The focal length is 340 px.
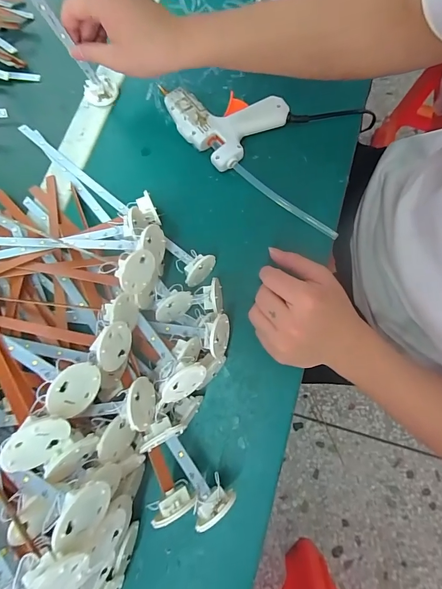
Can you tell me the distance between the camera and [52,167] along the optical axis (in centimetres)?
41.6

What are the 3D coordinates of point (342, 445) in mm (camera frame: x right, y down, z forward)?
(374, 446, 1040)

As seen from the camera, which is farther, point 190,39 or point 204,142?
point 204,142

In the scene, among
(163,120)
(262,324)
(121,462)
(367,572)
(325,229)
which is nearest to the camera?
(121,462)

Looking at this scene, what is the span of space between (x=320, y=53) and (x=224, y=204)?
0.591ft

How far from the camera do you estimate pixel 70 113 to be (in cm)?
43.4

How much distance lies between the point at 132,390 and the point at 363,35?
372 mm

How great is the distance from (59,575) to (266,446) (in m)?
0.186

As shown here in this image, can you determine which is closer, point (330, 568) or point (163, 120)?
point (163, 120)

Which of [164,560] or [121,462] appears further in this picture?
[164,560]

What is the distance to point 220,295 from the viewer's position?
0.362 metres

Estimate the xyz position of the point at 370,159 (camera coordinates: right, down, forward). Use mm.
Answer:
(264, -238, 550)

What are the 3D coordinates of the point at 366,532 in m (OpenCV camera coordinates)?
(0.428, 0.672, 1.011)

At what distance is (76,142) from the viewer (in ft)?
1.380

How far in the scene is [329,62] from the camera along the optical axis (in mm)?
309

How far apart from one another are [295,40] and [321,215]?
0.176 m

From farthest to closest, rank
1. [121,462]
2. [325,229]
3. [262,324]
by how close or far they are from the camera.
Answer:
[325,229], [262,324], [121,462]

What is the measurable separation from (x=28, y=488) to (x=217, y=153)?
327 millimetres

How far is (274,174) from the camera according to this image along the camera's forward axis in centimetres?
38.9

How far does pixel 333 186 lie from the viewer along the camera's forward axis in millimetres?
379

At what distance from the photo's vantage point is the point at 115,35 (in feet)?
1.040

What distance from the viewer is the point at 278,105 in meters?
0.375

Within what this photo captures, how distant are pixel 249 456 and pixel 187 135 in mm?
345
